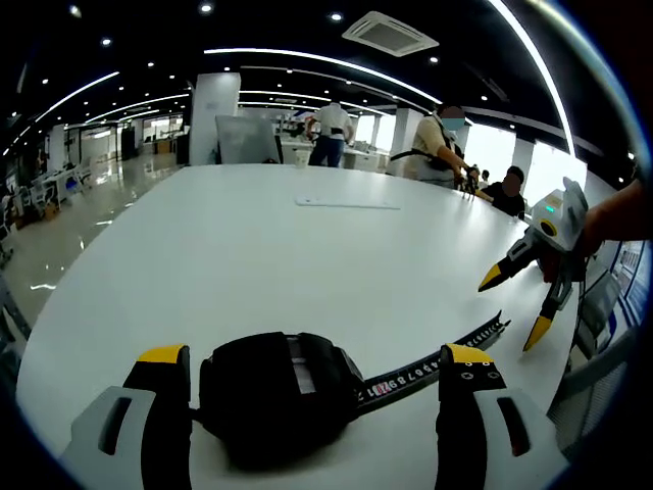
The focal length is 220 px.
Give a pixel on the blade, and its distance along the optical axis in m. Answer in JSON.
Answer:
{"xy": [413, 375], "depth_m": 0.153}

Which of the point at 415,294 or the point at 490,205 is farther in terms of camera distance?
the point at 490,205

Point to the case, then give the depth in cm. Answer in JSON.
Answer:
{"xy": [281, 392], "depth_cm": 6.6}

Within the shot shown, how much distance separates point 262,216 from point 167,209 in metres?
0.238

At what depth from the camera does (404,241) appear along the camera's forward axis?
0.417m

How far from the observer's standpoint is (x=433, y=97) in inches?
130.65

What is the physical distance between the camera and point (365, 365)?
171 mm

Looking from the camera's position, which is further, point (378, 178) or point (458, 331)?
point (378, 178)

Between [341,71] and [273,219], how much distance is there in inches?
184.90

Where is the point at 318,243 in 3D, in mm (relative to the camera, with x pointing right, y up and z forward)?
(-6, 11, 355)

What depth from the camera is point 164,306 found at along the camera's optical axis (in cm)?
18.4

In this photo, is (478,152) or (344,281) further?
(478,152)

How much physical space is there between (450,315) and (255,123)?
4.097 feet

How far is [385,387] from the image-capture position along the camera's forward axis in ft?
0.465

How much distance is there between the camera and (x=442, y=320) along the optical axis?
0.231m

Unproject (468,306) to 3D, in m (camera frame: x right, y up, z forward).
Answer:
(0.215, -0.083, 0.256)

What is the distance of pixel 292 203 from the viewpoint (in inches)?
19.98

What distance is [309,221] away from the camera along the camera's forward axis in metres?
0.433

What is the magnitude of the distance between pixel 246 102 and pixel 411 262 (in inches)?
247.70
